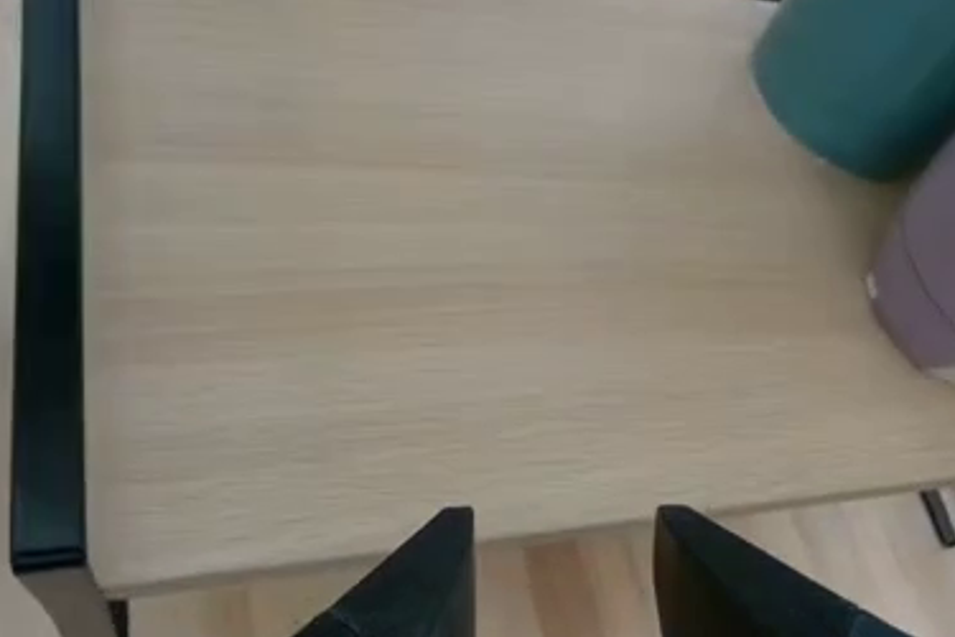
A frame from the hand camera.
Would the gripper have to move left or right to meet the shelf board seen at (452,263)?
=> Going by the photo, left.
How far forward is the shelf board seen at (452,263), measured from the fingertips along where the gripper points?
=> The shelf board seen at (452,263): 128 millimeters.
